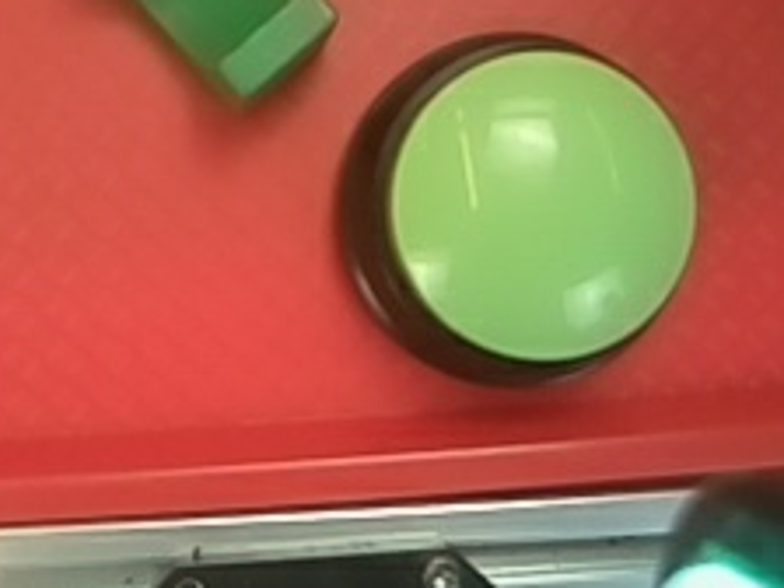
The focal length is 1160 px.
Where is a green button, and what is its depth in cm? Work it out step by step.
Location: (540, 197)
Edges: (542, 50), (542, 362)
Size in pixels = 362 - 50 = 312 px
Real size ≈ 7.4 cm
Distance = focal length * real size / size in pixels = 1160 * 7.4 / 312 = 27.5 cm
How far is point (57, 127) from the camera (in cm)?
31.0
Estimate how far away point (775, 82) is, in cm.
30.9
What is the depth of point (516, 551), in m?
0.300
